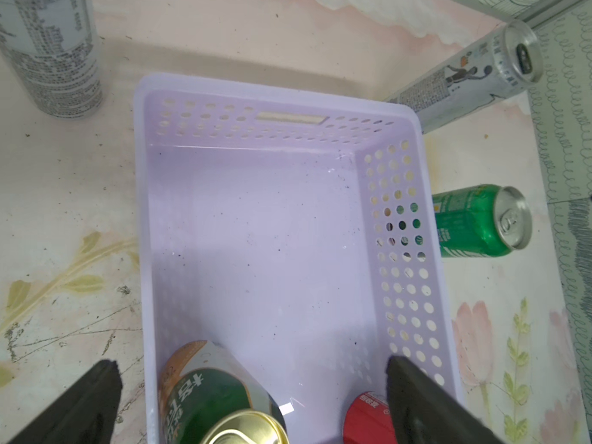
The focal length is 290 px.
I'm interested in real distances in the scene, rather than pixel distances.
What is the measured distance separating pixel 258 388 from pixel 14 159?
23.5 centimetres

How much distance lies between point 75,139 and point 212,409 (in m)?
0.216

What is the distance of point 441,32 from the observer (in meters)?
0.485

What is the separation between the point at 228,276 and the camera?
26.6 cm

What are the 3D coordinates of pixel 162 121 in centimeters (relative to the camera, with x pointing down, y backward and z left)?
(-7.2, -20.8, 10.3)

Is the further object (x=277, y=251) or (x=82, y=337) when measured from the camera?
(x=277, y=251)

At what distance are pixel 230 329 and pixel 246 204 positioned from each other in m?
0.111

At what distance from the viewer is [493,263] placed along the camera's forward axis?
47.6cm

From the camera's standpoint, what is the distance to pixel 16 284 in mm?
185

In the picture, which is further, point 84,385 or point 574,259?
point 574,259

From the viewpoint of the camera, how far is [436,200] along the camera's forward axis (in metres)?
0.332

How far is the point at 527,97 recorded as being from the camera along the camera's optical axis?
1.942 ft

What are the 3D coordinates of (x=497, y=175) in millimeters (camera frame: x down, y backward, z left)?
(-70, -511, -313)

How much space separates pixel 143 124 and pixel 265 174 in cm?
14.3

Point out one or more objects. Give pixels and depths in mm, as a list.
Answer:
- dark green-and-white can (215, 406): 150 mm

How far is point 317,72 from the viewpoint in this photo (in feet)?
1.147

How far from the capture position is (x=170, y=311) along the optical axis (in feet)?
0.775

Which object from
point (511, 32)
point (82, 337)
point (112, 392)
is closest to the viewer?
point (112, 392)
